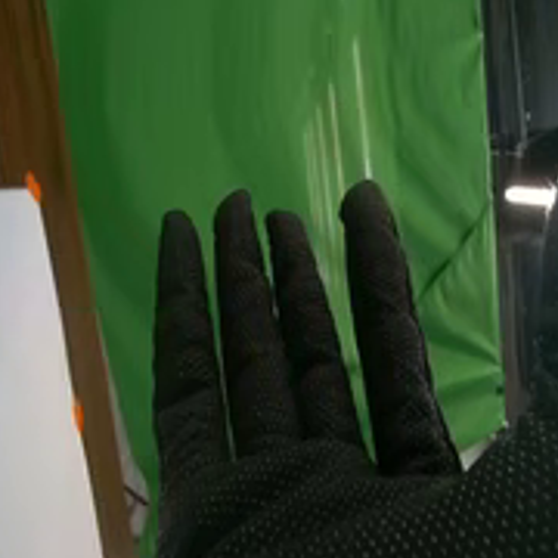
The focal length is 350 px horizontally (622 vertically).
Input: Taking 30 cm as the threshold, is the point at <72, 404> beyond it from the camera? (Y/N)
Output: Y
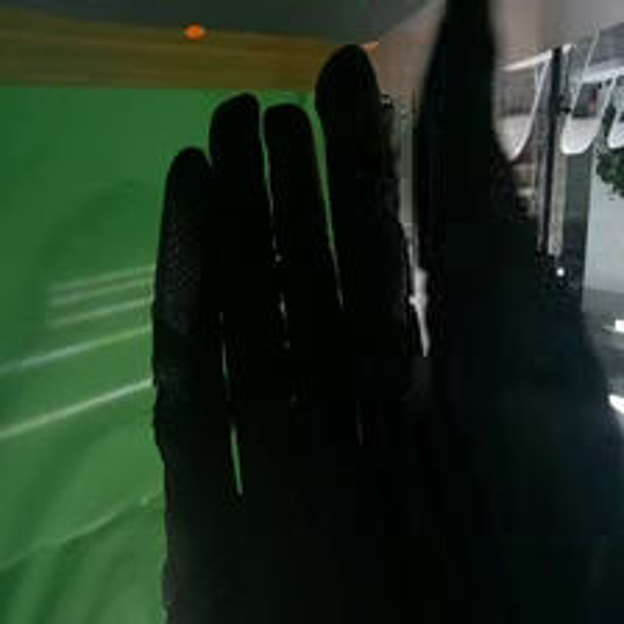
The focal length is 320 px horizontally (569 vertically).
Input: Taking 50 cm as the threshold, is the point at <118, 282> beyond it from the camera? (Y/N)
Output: Y
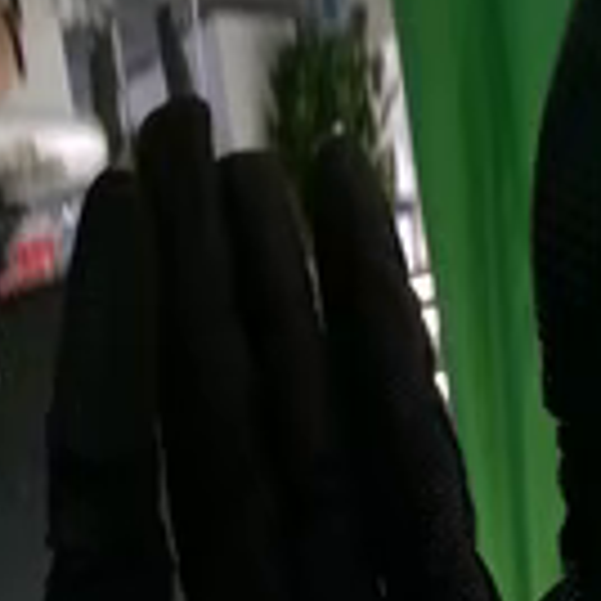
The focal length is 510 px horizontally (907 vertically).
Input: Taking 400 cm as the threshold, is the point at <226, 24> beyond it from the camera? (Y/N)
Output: N
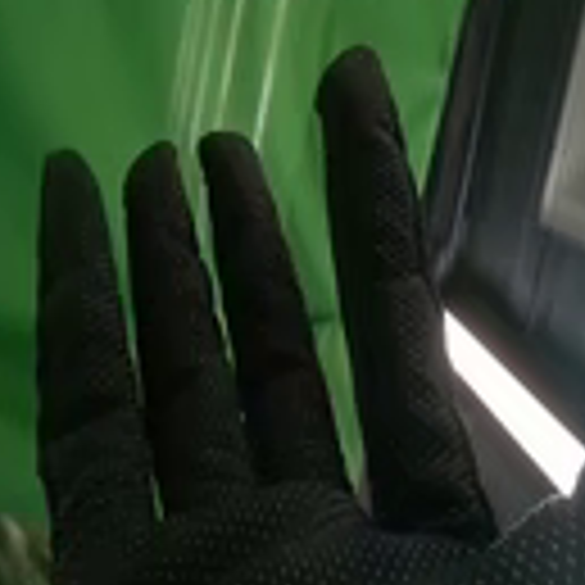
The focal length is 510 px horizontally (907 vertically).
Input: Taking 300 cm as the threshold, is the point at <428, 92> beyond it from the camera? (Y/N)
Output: N
